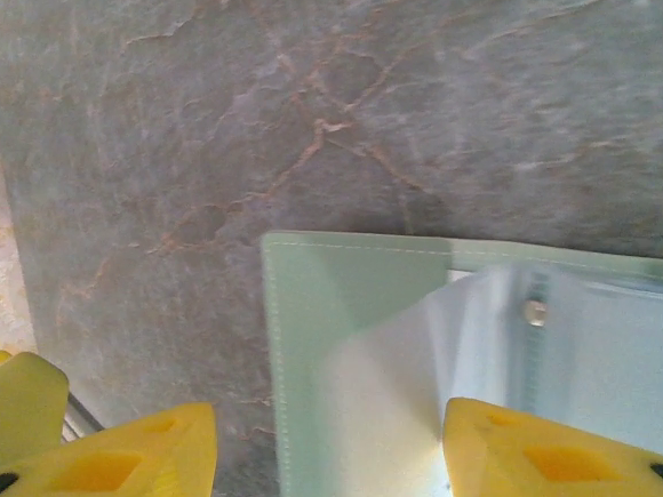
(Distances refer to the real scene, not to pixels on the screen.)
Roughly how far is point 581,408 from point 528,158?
2.37 inches

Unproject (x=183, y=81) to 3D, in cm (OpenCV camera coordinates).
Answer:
(-6.5, -7.3, 19.4)

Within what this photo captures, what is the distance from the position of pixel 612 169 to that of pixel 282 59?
0.106m

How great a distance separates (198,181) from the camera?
0.660ft

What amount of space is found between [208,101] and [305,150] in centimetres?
6.0

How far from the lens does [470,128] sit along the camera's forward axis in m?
0.112

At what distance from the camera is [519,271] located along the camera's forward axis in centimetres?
11.0

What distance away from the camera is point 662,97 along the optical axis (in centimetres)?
8.6

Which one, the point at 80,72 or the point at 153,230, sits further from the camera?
the point at 80,72

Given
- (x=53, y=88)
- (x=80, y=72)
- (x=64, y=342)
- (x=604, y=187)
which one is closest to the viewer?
(x=604, y=187)

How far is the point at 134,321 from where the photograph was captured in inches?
11.21

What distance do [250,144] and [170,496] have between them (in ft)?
0.425

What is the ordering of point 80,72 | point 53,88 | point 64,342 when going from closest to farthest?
1. point 80,72
2. point 53,88
3. point 64,342

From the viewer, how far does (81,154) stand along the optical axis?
291 millimetres

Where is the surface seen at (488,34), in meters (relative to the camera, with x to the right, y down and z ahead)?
(0.037, -0.050, 0.105)

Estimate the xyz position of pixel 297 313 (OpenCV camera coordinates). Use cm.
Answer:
(-1.3, 2.5, 17.1)

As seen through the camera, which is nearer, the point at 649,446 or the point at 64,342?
the point at 649,446

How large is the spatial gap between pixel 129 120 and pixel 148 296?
0.100 meters

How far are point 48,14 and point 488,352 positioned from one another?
0.331 metres

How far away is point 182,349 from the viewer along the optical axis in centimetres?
24.4

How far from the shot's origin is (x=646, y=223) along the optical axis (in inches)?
3.60

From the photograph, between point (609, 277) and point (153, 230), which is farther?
point (153, 230)

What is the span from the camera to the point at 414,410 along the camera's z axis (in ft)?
0.373
